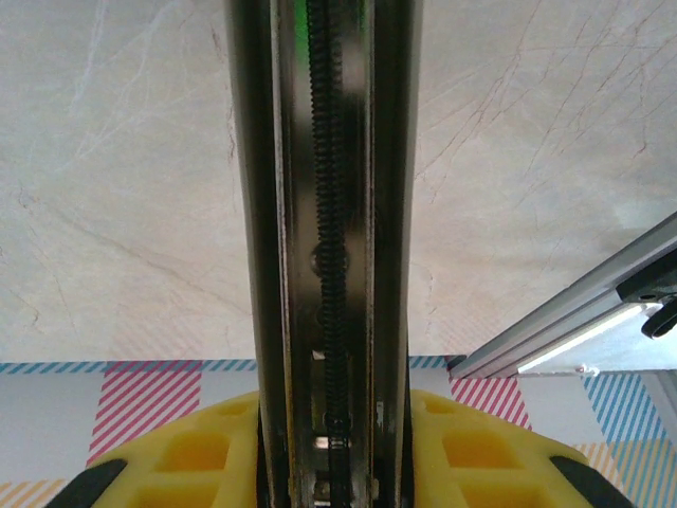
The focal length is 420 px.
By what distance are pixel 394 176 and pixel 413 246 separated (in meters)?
0.164

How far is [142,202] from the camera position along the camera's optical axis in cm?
16.4

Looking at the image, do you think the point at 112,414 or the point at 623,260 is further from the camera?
the point at 112,414

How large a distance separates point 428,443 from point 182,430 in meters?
0.042

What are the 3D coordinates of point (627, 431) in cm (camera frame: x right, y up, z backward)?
(33.4, -19.9, -46.5)

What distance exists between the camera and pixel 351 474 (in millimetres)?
66

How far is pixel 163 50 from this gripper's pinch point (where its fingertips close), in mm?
104

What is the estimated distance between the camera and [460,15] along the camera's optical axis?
11.0 centimetres

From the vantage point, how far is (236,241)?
0.636 feet

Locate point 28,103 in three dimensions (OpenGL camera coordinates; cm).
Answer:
(-9.0, 4.5, -12.2)

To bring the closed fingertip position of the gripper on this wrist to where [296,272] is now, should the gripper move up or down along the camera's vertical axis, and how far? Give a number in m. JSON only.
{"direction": "up", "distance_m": 0.033}

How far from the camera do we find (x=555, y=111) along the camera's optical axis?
0.142 metres

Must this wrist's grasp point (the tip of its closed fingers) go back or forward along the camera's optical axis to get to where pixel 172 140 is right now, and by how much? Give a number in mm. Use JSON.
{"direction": "forward", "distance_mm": 46}

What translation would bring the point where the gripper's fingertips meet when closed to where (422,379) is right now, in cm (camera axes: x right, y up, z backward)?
(9.7, -10.0, -35.9)

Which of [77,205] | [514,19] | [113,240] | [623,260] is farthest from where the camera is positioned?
[623,260]

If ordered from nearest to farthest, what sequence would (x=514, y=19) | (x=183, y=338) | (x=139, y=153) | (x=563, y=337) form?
(x=514, y=19), (x=139, y=153), (x=183, y=338), (x=563, y=337)

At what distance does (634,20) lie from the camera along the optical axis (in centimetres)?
11.5

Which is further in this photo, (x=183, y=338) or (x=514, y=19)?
(x=183, y=338)

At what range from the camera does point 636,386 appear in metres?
0.499

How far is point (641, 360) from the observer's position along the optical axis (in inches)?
17.32

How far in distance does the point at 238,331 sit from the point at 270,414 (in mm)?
234

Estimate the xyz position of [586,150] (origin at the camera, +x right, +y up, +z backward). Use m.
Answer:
(0.099, 0.041, -0.160)

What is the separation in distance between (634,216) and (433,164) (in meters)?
0.120

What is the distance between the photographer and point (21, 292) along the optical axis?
0.218 m

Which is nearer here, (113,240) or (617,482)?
(113,240)

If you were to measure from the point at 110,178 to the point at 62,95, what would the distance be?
0.036 metres

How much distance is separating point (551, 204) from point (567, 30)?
89 mm
